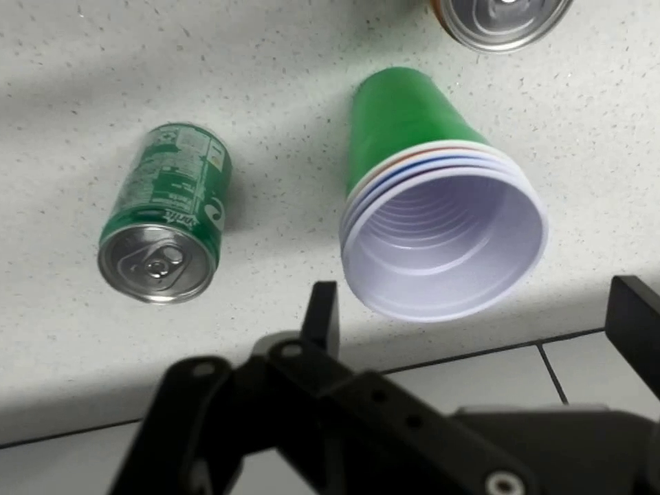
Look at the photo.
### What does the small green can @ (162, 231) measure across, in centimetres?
5.5 centimetres wide.

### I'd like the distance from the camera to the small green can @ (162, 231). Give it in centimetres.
The depth is 24.4 centimetres.

